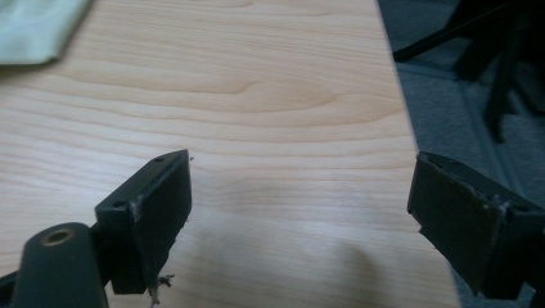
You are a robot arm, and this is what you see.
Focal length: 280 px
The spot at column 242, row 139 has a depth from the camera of 14 centimetres.
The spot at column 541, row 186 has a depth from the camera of 81 centimetres.
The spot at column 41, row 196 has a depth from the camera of 12 centimetres.
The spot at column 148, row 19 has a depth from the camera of 20 centimetres.
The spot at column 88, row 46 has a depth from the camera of 18 centimetres.
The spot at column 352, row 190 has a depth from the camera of 13 centimetres.
